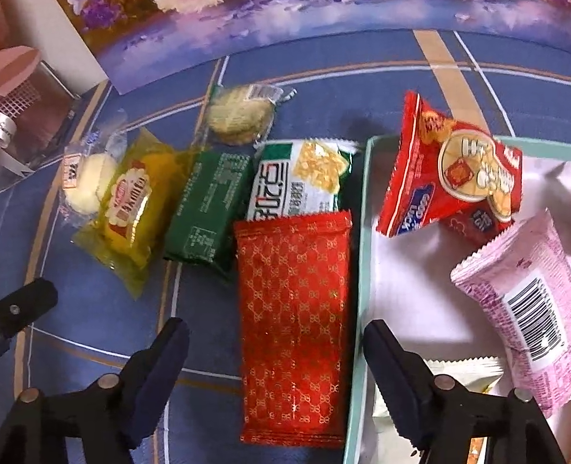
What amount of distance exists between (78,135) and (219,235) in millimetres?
325

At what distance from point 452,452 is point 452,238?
0.397ft

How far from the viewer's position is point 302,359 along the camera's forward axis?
0.129 m

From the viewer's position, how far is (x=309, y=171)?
15.6 cm

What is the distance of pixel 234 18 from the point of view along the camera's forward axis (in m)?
0.233

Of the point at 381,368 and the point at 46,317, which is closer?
the point at 381,368

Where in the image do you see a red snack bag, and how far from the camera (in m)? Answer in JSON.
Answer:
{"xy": [451, 178], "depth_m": 0.110}

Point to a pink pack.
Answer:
[528,312]

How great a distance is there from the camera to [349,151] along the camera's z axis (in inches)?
6.24

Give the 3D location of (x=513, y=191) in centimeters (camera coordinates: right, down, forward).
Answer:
(10.9, -2.0, 10.9)

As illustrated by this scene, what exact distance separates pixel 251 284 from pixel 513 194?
5.43 inches

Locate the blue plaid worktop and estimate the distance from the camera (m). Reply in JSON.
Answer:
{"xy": [85, 351], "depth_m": 0.186}

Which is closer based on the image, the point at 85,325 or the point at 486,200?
the point at 486,200

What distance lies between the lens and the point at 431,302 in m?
0.135

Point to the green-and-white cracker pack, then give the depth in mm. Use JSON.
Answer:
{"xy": [302, 178], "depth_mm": 156}

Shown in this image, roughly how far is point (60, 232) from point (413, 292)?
0.326 meters

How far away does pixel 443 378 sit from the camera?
7.1 centimetres

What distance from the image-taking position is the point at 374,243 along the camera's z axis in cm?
15.3

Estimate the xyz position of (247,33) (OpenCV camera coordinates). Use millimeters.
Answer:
(-36, -200, 248)

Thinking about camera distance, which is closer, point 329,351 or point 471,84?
point 329,351

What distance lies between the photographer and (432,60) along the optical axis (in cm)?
19.8
